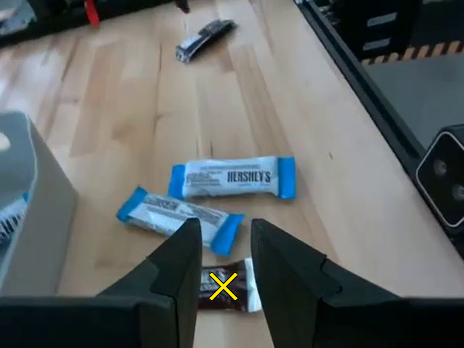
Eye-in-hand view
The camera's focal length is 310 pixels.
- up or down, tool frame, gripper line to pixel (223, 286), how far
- The up/down offset of pixel (223, 286) from the tool axis, in the gripper's frame, is 7.0 centimetres down.
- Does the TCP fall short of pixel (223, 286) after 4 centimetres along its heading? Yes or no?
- Yes
